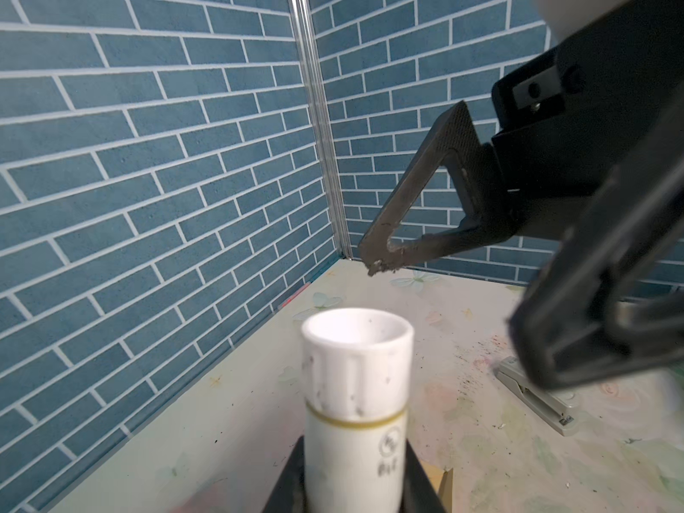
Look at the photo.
(1) What depth would a depth sensor at the camera report for point [392, 221] in inches? Return JSON.
Solution: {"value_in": 5.1}
(2) what depth is point [324, 254] at
I need it in inches. Return JSON.
Solution: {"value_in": 33.4}
(3) At what distance from the camera does the white tube at [356, 369] appear in inches? Return JSON.
Solution: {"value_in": 2.1}
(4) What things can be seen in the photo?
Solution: A white tube, black gripper fingers, a floral-patterned tabletop, a small grey metal object and a brick-patterned wall.
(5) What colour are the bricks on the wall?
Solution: The bricks are blue-grey.
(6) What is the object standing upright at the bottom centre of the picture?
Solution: It is a white cylindrical tube with a thin yellowish band around it.
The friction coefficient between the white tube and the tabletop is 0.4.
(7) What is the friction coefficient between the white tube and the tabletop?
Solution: 0.4
(8) how far away is the white tube at [356, 369] from point [244, 252]
I need it in inches. Return JSON.
Solution: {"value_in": 24.0}
